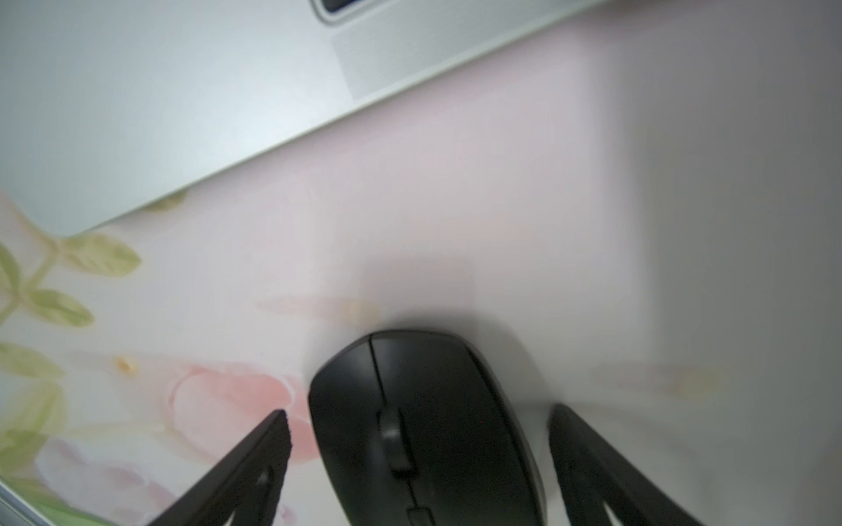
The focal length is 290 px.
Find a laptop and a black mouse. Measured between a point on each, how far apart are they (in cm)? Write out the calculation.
Laptop: at (147, 92), depth ~ 6.5 cm
Black mouse: at (425, 453), depth ~ 7.3 cm
Difference across the image ~ 10.1 cm
Depth difference = 7.3 - 6.5 = 0.8 cm
Total distance = sqrt(difference across the image**2 + depth difference**2) = sqrt(10.1**2 + 0.8**2) = 10.1 cm
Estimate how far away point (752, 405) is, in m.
0.085
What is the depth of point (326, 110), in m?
0.061
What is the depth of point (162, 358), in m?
0.107
